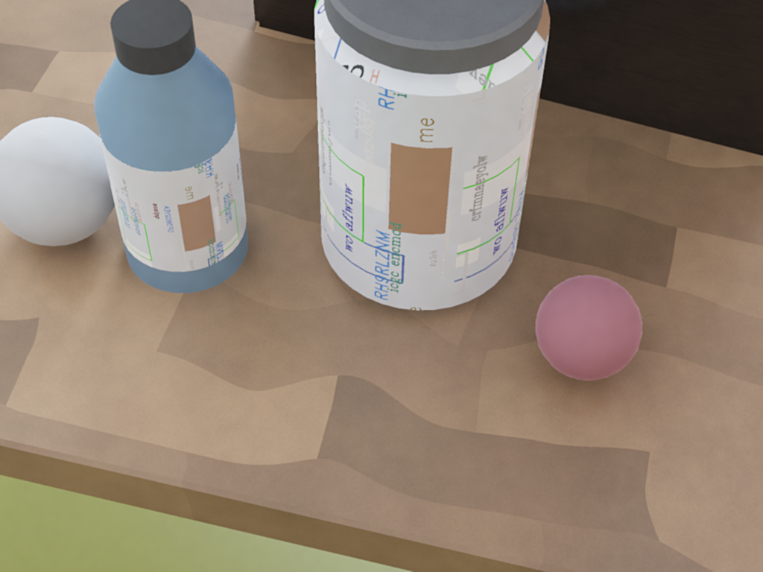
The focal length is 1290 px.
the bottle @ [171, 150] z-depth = 490 mm
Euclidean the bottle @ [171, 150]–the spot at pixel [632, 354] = 197 mm
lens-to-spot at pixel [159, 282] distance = 555 mm
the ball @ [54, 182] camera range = 533 mm
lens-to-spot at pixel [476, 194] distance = 496 mm
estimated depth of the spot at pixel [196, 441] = 513 mm
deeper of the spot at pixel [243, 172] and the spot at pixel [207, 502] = the spot at pixel [243, 172]
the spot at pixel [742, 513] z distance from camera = 497 mm
